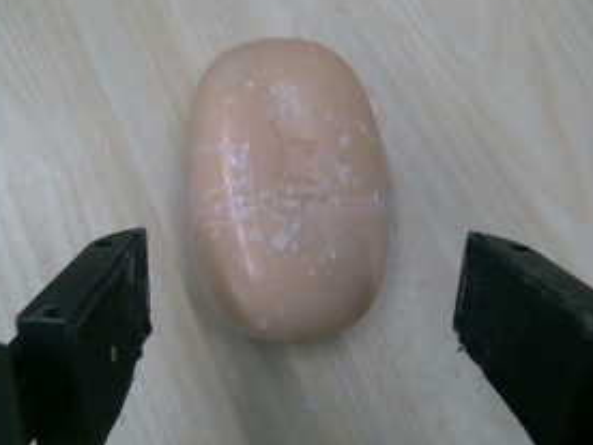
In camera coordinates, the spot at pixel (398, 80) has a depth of 16.9 centimetres.
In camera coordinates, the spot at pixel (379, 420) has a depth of 14.8 centimetres.
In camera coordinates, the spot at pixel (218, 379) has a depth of 14.3 centimetres.
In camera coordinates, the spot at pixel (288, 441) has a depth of 14.3 centimetres.
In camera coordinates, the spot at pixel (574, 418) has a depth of 7.0 centimetres.
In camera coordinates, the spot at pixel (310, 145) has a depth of 12.9 centimetres.
